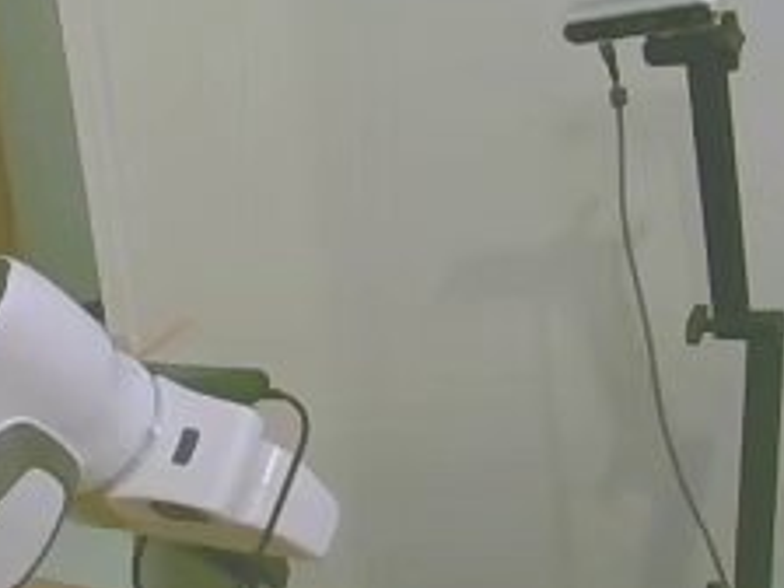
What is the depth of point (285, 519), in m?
0.750
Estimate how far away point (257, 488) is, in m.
0.744
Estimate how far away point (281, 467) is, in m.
0.752
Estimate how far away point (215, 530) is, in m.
0.795
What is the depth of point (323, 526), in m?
0.775
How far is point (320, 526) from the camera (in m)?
0.773
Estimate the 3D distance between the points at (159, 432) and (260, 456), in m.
0.058
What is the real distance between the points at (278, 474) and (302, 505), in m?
0.025
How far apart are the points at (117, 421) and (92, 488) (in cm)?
4.1
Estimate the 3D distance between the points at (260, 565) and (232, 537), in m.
0.074
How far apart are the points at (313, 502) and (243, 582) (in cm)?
16.1
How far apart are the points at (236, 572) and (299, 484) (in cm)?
16.2
